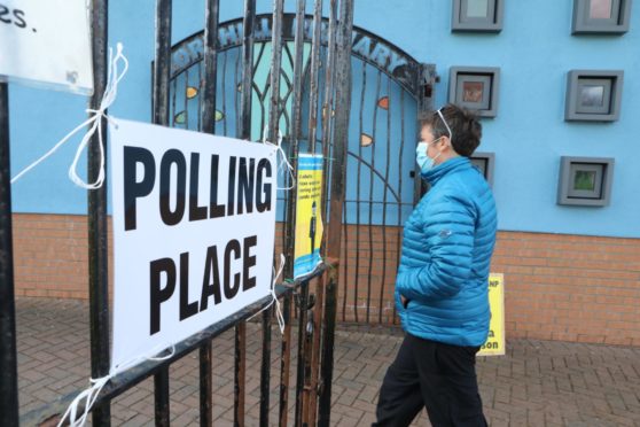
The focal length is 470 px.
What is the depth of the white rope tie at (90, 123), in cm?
86.7
